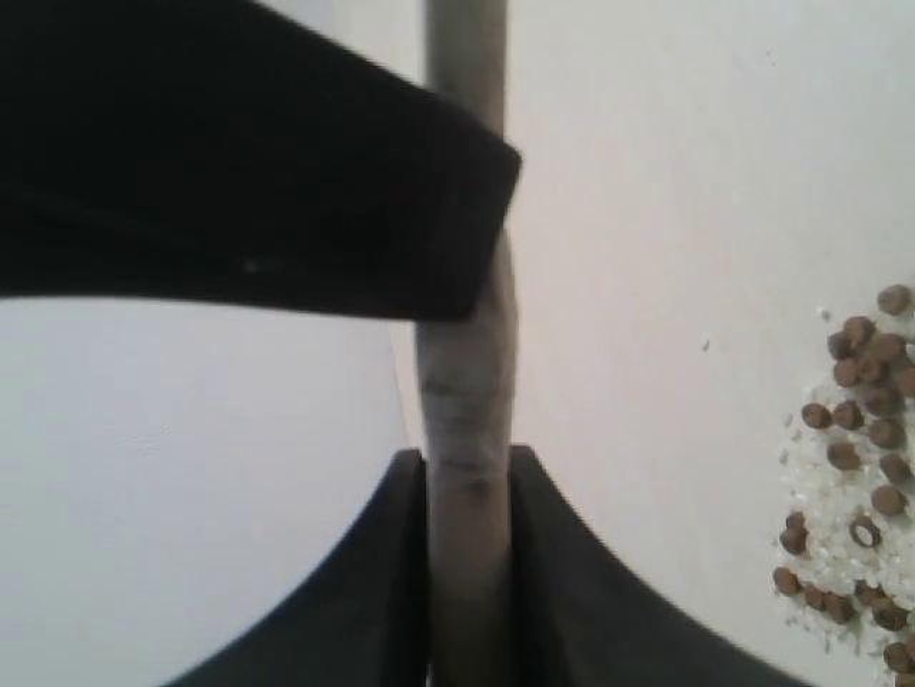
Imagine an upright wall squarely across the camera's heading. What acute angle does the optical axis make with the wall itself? Roughly 67°
